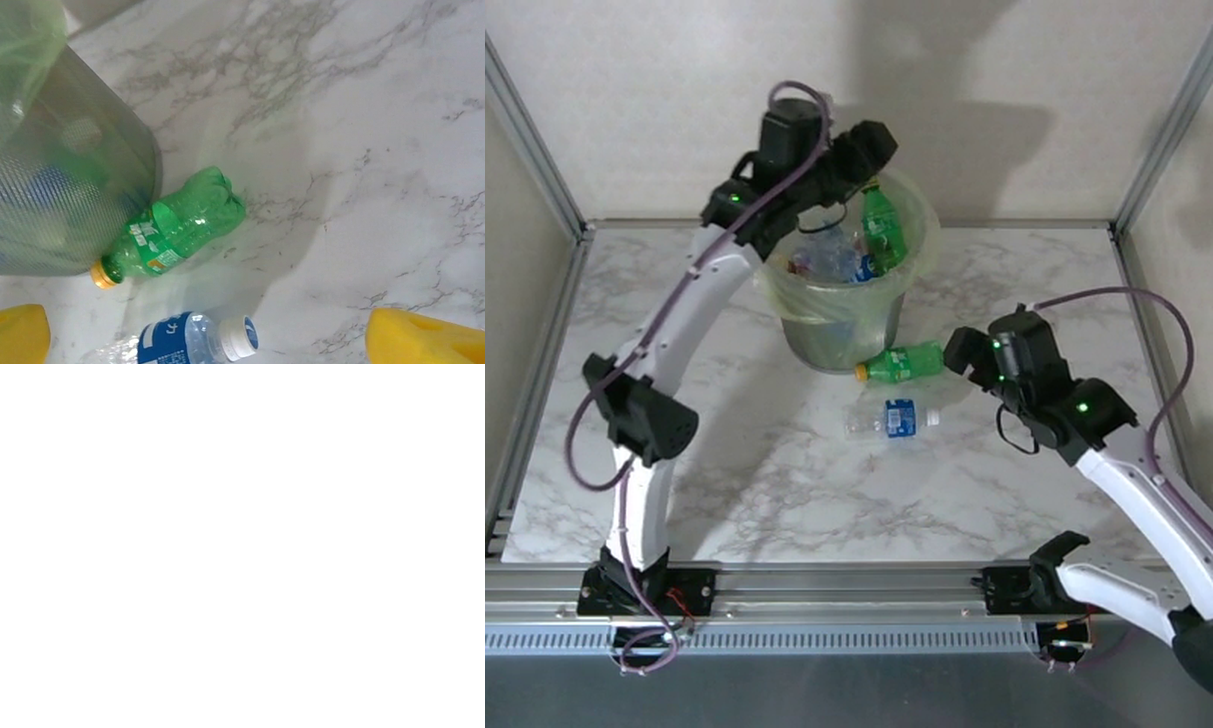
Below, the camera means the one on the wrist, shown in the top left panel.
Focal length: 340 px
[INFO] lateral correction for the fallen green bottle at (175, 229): Left: 2.8 centimeters.
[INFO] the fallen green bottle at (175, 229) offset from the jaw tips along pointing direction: 18.7 centimeters.
